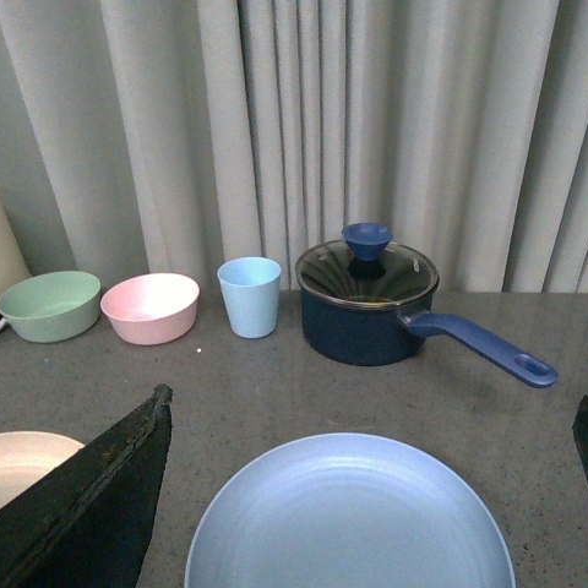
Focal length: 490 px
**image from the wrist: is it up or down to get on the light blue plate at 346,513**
down

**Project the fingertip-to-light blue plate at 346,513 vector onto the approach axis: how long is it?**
approx. 6.7 inches

